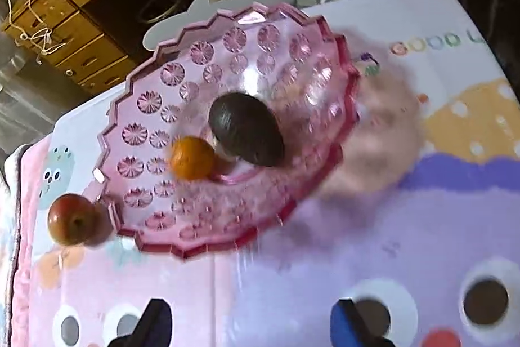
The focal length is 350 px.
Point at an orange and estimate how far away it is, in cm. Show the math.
Position in the image: (191, 155)
Endpoints: (170, 158), (215, 158)
Size in pixels = 215 - 170 = 45 px
True size ~ 4.7 cm
Distance from the camera = focal length * true size / size in pixels = 350 * 4.7 / 45 = 36.6 cm
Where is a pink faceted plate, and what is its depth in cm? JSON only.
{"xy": [278, 55], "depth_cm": 33.7}
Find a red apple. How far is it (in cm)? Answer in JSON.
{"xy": [72, 218], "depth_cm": 37.6}
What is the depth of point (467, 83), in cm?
27.4
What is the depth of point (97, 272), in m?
0.396
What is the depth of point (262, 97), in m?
0.363
